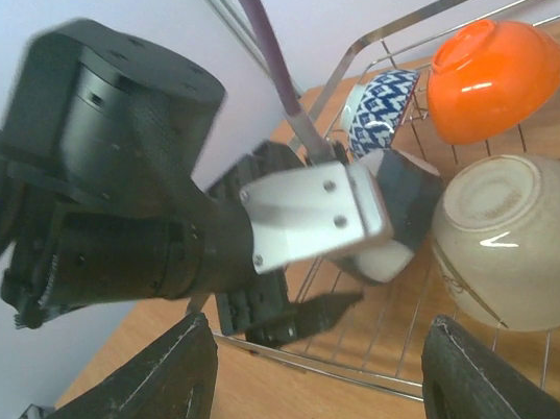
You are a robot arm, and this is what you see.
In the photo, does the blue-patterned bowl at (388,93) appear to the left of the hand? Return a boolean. False
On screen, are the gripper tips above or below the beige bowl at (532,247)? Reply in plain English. In the photo, the gripper tips are below the beige bowl at (532,247).
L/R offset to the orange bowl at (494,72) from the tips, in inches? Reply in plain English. The left/right displacement of the orange bowl at (494,72) relative to the tool tip is 4.8 inches to the right.
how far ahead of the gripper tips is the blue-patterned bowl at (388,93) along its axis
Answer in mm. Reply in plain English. The blue-patterned bowl at (388,93) lies ahead of the gripper tips, along the gripper axis, by 301 millimeters.
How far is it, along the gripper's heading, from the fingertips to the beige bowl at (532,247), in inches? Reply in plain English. The remaining forward travel before the fingers are even with the beige bowl at (532,247) is 3.9 inches.
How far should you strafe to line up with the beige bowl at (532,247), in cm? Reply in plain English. In the left-right direction, the beige bowl at (532,247) is displaced from the claw by 10.5 centimeters to the right.
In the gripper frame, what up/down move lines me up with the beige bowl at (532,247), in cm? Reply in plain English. The up/down move of the end effector in its own frame that lines it up with the beige bowl at (532,247) is 4.1 centimeters down.
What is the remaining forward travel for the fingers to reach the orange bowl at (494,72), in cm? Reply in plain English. Moving straight along its axis, the tool tip reaches the level of the orange bowl at (494,72) after 22.2 centimeters.
